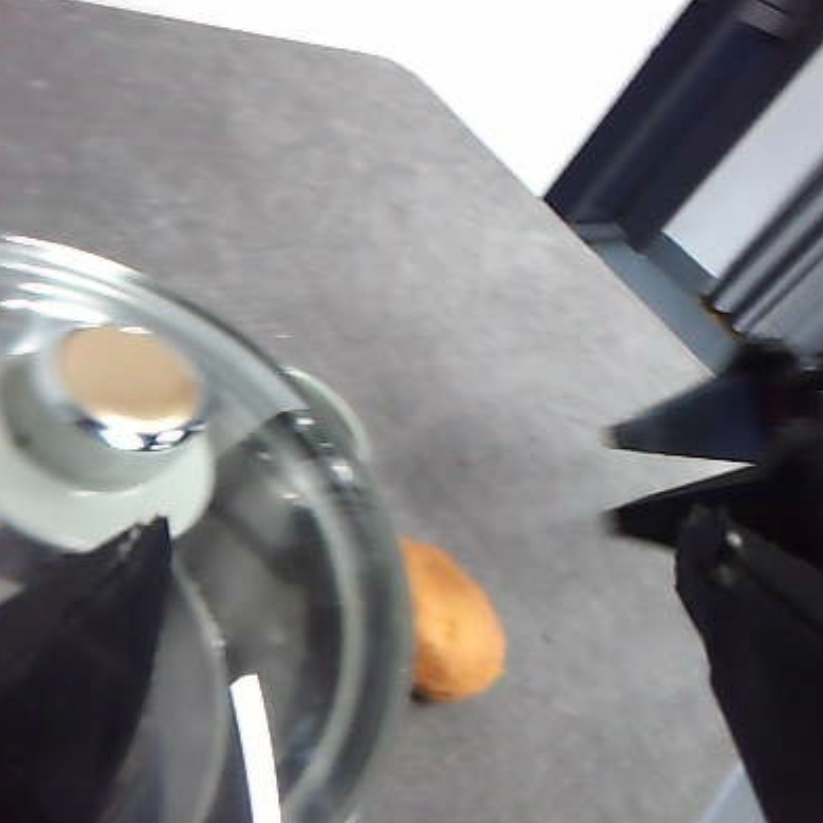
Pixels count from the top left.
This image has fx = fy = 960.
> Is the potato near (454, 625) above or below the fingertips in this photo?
below
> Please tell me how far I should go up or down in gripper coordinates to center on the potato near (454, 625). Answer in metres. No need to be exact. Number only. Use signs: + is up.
-0.23
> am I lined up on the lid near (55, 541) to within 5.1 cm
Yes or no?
no
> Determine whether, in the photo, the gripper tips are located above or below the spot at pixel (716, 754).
above
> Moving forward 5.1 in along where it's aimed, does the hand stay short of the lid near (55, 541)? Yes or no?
no
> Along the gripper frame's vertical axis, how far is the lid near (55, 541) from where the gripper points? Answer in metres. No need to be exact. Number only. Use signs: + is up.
-0.06
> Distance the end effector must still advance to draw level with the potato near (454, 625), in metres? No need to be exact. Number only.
0.29
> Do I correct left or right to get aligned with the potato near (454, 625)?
right
